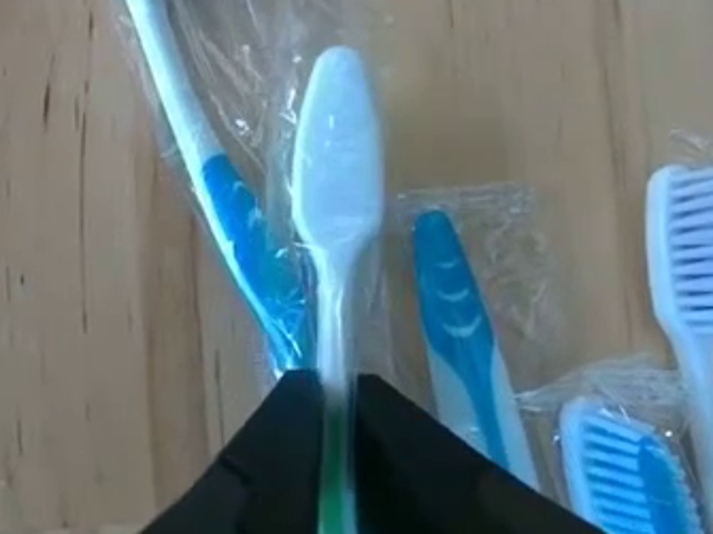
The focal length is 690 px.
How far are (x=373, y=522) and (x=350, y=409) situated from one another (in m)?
0.018

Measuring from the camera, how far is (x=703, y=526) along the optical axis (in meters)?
0.123

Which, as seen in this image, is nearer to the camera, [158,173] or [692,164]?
[158,173]

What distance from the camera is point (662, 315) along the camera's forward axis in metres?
0.131

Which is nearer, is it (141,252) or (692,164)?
(141,252)

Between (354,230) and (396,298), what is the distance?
0.016m

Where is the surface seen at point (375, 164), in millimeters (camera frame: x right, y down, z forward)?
(3, -17, 117)

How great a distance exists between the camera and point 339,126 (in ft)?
0.379

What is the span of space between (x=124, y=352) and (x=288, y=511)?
2.35 inches

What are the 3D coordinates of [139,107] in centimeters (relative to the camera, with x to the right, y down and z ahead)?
(-3.8, -2.8, 11.7)

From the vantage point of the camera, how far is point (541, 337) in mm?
128

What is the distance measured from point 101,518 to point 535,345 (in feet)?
0.266

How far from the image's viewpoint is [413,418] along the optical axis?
8.9 cm

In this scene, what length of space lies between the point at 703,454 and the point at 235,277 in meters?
0.087

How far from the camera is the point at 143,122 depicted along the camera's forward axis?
0.117 meters

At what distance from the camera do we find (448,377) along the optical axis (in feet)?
0.390

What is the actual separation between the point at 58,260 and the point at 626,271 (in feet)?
0.333

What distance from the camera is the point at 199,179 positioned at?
11.5 cm

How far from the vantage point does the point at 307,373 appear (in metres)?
0.106

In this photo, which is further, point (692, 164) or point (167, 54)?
point (692, 164)

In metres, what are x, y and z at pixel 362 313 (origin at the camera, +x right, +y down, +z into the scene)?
(0.001, 0.008, 0.117)
